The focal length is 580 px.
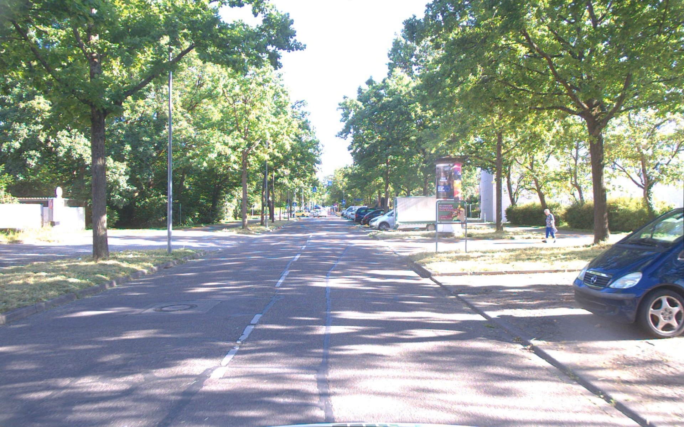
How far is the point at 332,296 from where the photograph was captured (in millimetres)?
10564

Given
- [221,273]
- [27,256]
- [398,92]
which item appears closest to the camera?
[221,273]

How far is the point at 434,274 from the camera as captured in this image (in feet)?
46.5

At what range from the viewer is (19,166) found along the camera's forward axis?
122ft

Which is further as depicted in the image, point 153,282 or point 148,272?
point 148,272

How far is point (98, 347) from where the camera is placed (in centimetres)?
676

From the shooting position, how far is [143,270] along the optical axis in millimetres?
15476

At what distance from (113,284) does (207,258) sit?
291 inches

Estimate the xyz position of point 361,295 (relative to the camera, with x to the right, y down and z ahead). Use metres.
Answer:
(0.26, 1.53, 10.78)

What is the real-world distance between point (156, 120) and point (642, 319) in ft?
139

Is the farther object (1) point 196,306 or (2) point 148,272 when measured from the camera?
(2) point 148,272

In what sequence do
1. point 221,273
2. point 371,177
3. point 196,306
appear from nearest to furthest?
point 196,306 < point 221,273 < point 371,177

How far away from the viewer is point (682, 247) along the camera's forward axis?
716 cm

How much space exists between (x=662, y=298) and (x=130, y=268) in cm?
1232

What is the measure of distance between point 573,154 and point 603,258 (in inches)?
1296

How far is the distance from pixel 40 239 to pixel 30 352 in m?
21.8

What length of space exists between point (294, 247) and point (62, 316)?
14.8 m

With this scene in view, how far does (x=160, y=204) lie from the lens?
163 ft

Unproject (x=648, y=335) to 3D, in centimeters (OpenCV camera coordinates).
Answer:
(373, 148, 714)

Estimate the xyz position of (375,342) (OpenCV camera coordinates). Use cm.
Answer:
(33, 151, 690)

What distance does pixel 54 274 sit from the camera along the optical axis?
1337cm

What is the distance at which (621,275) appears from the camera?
7.44 meters

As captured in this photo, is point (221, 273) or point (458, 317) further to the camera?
point (221, 273)
